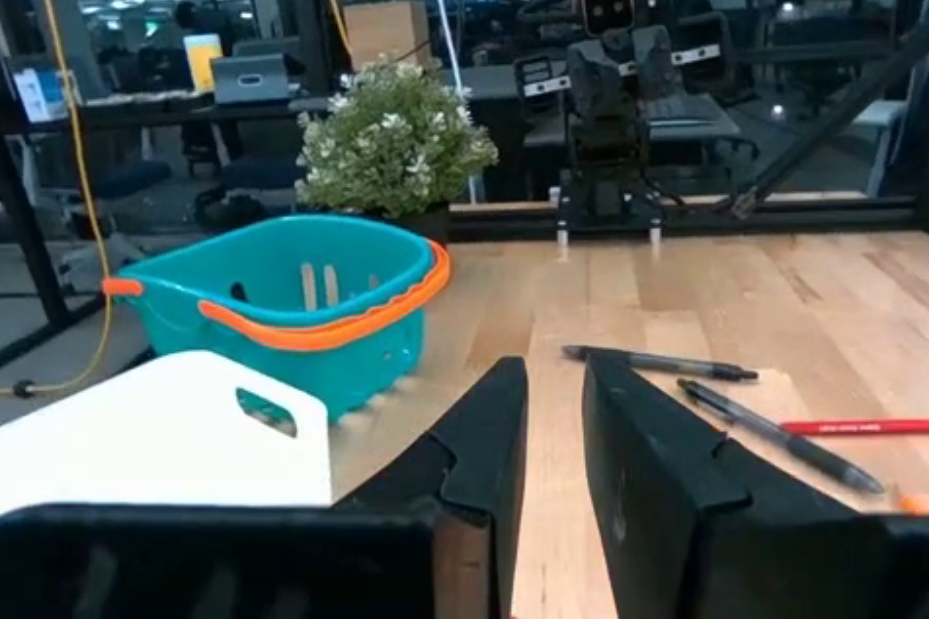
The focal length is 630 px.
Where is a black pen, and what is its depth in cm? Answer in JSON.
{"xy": [808, 452], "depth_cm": 35.4}
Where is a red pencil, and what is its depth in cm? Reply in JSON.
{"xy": [865, 426], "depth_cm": 37.7}
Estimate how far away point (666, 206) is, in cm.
75.0
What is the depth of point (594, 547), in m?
0.31
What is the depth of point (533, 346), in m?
0.51
